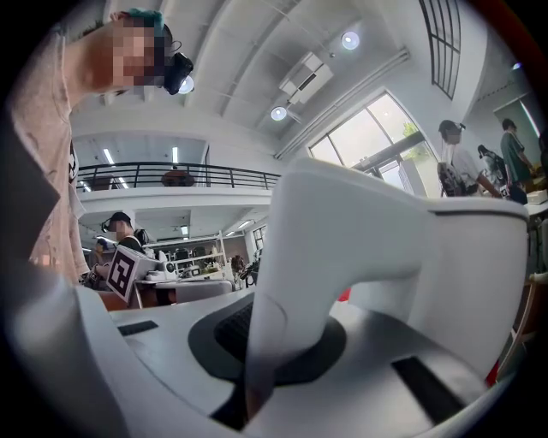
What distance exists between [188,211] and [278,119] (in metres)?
3.544

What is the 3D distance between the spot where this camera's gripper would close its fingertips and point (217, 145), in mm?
4426

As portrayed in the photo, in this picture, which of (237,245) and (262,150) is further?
(237,245)

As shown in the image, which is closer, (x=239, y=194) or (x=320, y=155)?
(x=239, y=194)

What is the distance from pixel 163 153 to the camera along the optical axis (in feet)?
11.430

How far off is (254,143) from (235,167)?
4.318 ft

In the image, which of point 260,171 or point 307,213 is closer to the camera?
point 307,213

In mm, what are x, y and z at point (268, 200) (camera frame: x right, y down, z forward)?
(-163, -462, 3548)

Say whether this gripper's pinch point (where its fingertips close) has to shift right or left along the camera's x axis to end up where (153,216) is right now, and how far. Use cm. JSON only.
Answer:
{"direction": "left", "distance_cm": 307.2}

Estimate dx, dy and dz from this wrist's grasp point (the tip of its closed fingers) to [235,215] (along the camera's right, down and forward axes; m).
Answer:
(-1.225, -0.118, 3.842)

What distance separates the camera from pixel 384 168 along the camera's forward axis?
2.585 metres

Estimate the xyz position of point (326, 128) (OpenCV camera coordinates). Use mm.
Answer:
(1638, -2776, 3418)

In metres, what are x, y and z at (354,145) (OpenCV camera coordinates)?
(2.313, -2.100, 3.112)

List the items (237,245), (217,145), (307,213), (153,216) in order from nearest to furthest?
(307,213)
(153,216)
(217,145)
(237,245)

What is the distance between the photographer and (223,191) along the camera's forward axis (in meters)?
2.836

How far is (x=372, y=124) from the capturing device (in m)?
2.545

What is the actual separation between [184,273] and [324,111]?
534.7cm

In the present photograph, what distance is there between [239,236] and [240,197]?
12.111ft

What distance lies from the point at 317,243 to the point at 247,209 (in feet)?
12.217

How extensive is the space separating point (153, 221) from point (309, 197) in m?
4.400

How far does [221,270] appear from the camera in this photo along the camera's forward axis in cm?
255.8

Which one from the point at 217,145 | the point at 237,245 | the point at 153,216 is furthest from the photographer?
the point at 237,245

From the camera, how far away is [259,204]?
11.010ft

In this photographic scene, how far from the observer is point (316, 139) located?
3837mm

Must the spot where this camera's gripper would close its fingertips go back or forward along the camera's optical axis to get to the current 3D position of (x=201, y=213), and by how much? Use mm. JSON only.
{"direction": "forward", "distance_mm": 2899}

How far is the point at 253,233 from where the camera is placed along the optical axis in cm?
615.4

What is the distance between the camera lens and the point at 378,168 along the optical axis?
2677 mm
